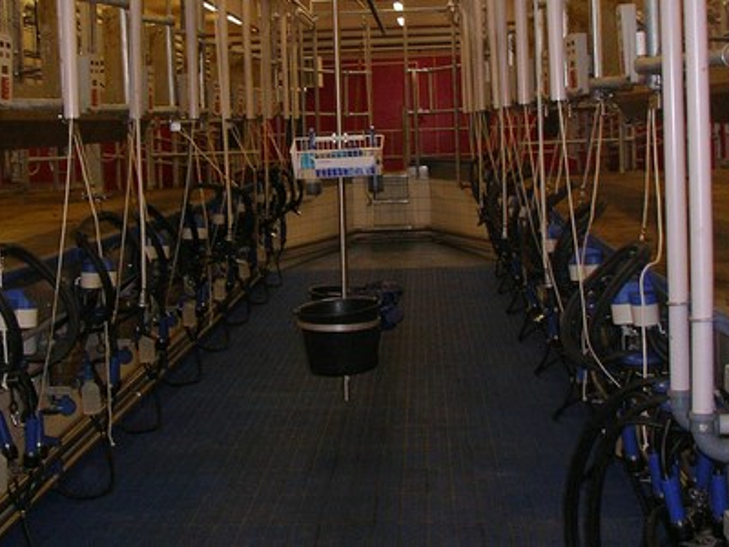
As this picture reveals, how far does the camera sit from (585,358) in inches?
132

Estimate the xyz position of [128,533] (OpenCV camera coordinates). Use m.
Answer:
(-0.75, 0.82, 3.87)

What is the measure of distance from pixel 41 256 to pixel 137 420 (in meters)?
1.20

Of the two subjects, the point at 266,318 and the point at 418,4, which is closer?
the point at 266,318

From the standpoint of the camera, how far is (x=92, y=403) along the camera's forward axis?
4.57 meters

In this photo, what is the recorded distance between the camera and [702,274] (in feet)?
6.89

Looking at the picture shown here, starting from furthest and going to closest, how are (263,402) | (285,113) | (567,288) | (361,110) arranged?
1. (361,110)
2. (285,113)
3. (263,402)
4. (567,288)

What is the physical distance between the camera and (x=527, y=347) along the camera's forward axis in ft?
22.4

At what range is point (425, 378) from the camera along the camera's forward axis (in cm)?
605

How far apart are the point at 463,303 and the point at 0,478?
534 cm

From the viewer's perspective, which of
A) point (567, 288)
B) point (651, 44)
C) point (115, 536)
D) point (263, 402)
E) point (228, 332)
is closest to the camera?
point (651, 44)

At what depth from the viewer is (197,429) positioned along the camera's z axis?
5.20m

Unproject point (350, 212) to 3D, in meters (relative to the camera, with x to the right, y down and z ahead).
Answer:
(-0.15, -0.65, 13.05)

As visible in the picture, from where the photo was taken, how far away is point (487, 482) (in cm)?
428

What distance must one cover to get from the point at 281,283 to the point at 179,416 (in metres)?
4.01

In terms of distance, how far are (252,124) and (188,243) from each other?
57.6 inches

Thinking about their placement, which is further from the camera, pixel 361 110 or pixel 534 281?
pixel 361 110

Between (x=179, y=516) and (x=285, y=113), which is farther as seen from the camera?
(x=285, y=113)

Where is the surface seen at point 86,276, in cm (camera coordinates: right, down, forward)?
(-101, 1, 444)

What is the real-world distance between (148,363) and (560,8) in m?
2.71

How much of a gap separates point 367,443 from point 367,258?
6609 mm

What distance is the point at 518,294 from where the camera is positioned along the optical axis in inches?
306

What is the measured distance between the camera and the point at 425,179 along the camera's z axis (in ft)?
43.4
